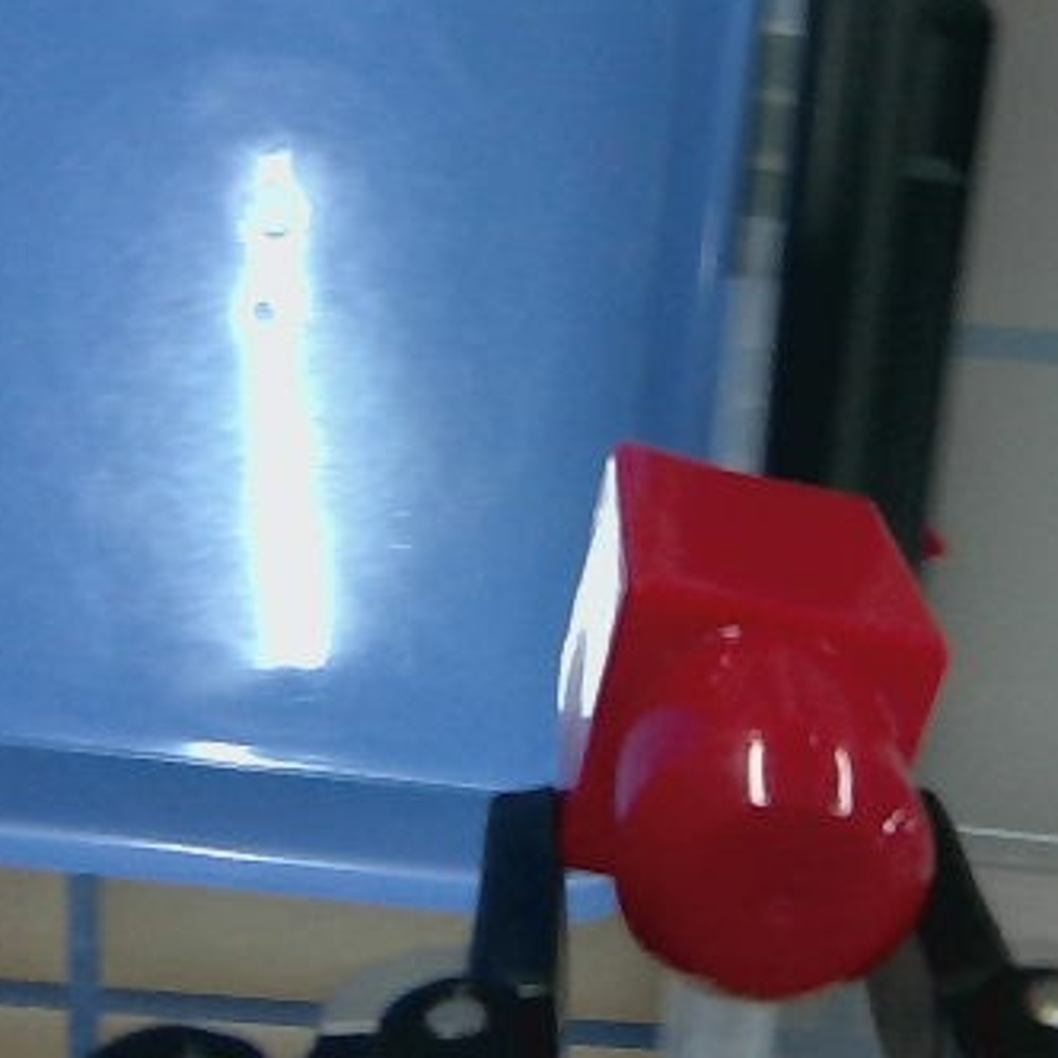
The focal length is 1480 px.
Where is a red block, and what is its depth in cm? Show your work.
Position in the image: (763, 686)
Opposite edges: (593, 713), (920, 740)
Apparent size = sqrt((920 - 593)^2 + (740 - 713)^2) = 328 px
Physical size: about 3.2 cm
Distance from the camera = focal length * physical size / apparent size = 1480 * 3.2 / 328 = 14.4 cm
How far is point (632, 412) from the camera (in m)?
0.414
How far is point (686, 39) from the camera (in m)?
0.391
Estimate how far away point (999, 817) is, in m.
0.446
